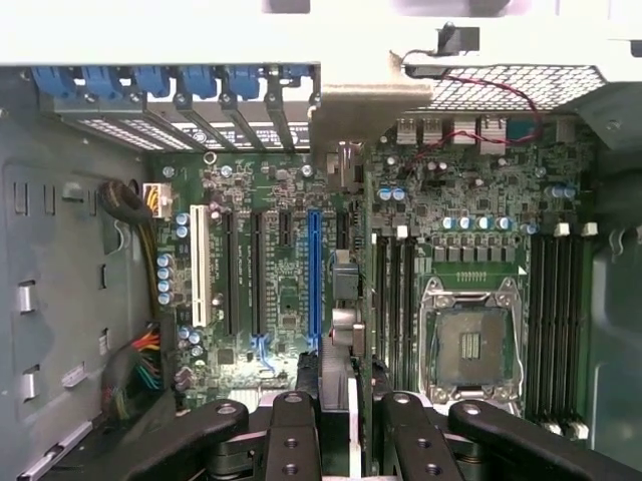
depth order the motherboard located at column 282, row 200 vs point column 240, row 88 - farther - the motherboard located at column 282, row 200
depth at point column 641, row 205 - 24.8 cm
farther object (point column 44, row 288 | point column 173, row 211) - point column 173, row 211
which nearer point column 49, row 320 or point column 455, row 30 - point column 455, row 30
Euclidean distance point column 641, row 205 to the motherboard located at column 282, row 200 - 23.5 cm
